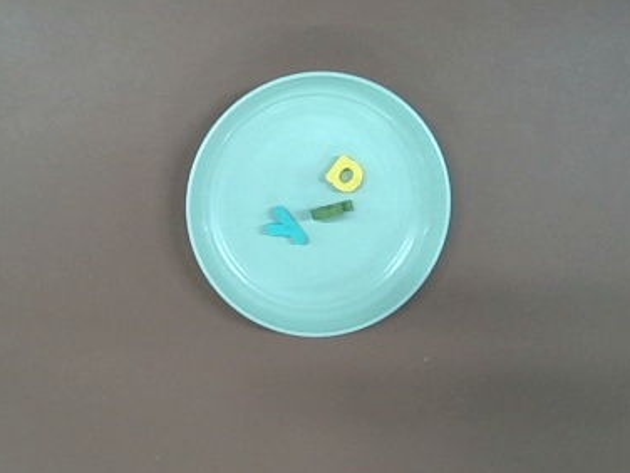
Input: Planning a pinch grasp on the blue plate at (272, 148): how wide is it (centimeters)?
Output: About 19.8 centimeters across.
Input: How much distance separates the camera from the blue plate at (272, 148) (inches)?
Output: Around 19.5 inches.
